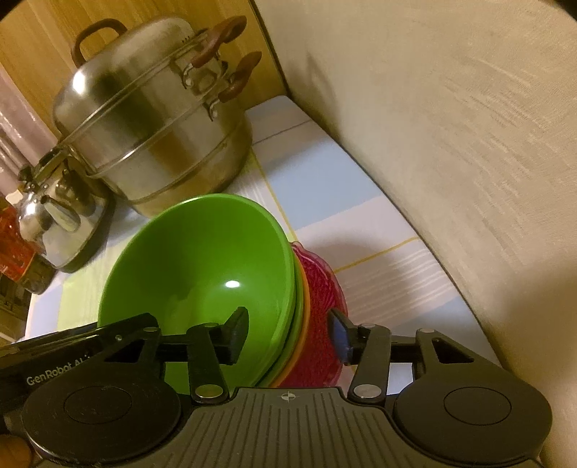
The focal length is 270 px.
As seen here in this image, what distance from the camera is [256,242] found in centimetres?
17.6

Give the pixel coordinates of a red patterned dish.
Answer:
(321, 324)

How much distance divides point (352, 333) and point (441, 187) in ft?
0.583

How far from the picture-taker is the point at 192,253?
21.4 cm

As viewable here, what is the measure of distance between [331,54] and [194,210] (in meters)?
0.246

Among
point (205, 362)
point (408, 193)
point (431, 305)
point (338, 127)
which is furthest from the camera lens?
point (338, 127)

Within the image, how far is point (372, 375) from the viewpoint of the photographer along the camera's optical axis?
0.210 feet

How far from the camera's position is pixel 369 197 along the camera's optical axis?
0.319 meters

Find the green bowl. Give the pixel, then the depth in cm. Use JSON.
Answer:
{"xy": [202, 274], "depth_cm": 21.6}

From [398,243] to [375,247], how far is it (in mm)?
26

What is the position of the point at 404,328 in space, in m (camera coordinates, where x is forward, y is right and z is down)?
(0.227, 0.110, 0.075)

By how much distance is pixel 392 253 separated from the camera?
27.1 centimetres

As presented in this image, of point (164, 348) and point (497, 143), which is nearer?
point (164, 348)

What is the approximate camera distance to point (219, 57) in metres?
0.310

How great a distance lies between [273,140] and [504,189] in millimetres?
387

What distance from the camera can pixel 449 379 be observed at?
2.21 inches

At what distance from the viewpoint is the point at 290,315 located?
4.78 inches

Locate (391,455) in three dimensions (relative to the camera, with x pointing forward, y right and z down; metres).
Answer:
(0.036, 0.020, 0.039)

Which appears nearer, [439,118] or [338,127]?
[439,118]
